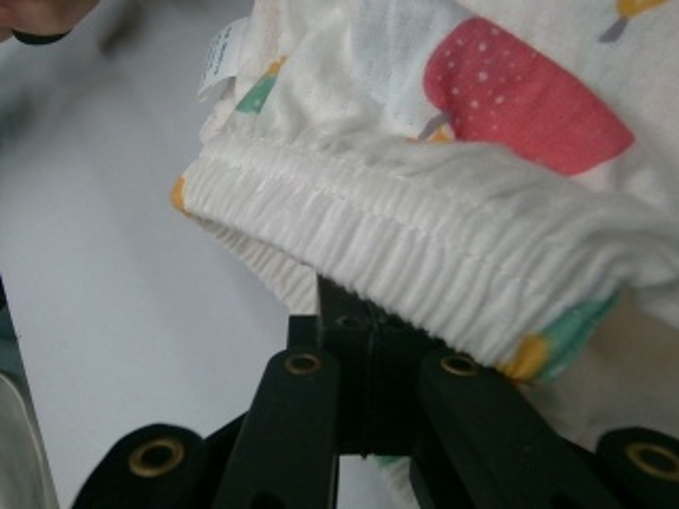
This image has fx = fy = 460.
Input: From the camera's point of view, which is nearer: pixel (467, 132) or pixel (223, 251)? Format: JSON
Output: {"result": "pixel (467, 132)"}
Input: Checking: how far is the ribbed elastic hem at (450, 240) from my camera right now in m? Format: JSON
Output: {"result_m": 0.074}
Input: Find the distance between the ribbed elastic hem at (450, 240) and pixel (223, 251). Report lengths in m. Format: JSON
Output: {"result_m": 0.086}
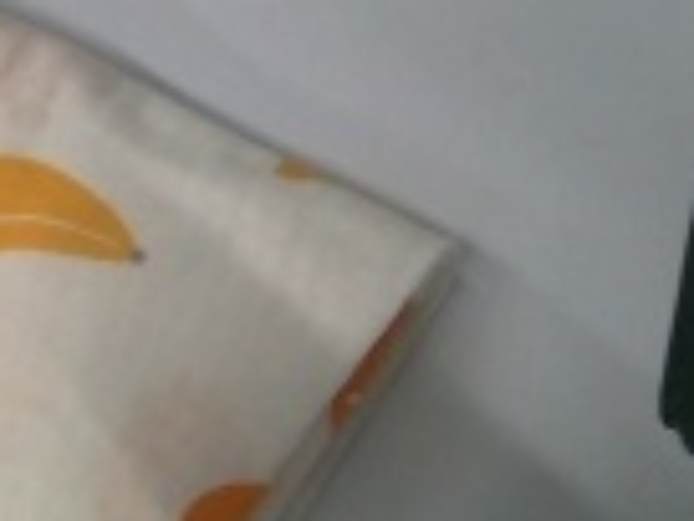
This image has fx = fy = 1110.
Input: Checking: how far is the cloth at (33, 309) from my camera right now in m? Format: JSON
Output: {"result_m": 0.136}
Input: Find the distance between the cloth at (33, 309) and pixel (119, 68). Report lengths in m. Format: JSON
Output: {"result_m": 0.036}
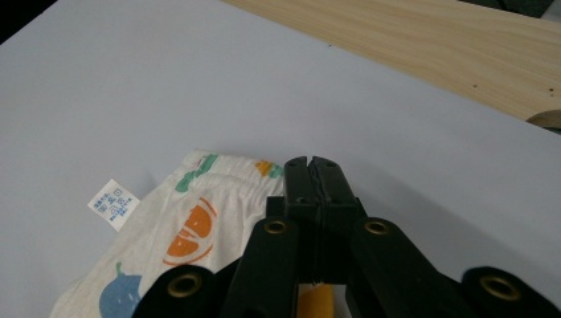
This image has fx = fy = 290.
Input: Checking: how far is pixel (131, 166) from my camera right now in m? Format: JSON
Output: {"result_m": 0.205}
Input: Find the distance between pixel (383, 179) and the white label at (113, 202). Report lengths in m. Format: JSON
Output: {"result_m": 0.168}
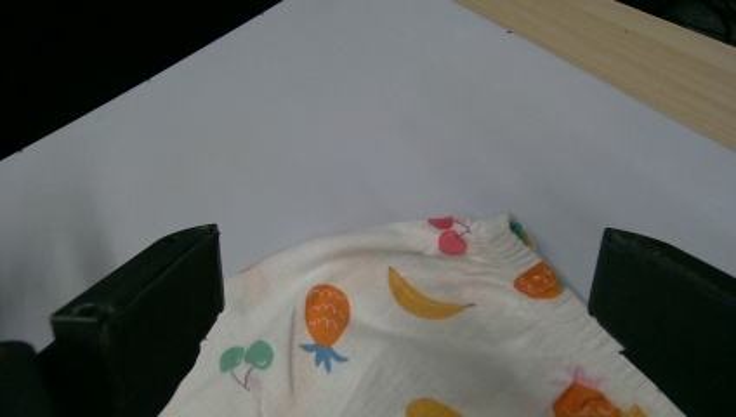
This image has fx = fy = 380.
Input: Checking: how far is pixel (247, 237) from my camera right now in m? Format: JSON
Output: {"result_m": 0.233}
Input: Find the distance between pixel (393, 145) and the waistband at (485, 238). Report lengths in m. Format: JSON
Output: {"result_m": 0.097}
